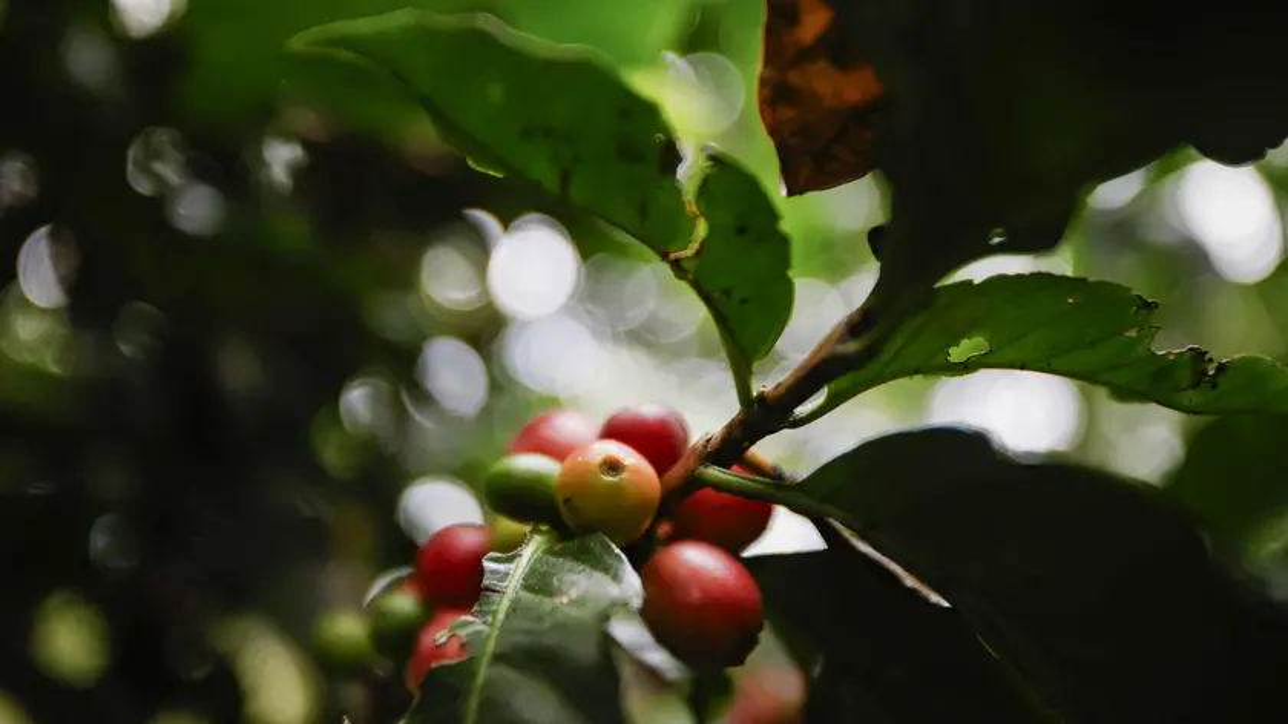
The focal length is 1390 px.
Has the cluster of coffee cherries got more than 300 mm of space between it and the camera? Yes or no?

no

the depth at the green coffee cherry at x=523, y=488?

163 mm

Depth reading at the spot at pixel x=1242, y=85?

127 mm

How distant is the cluster of coffee cherries at x=606, y=505 from the twig at x=791, y=391?

25 mm

Find the depth of the leaf with holes at x=581, y=152.

153 mm

how far away is the twig at x=791, y=391 from the camera in this shot

152 mm

Work out how far the leaf with holes at x=581, y=152 is from the green coffee cherry at x=523, y=488.

40 mm

Tell me the distance between the camera and the coffee cherry at x=703, y=605.

156 mm

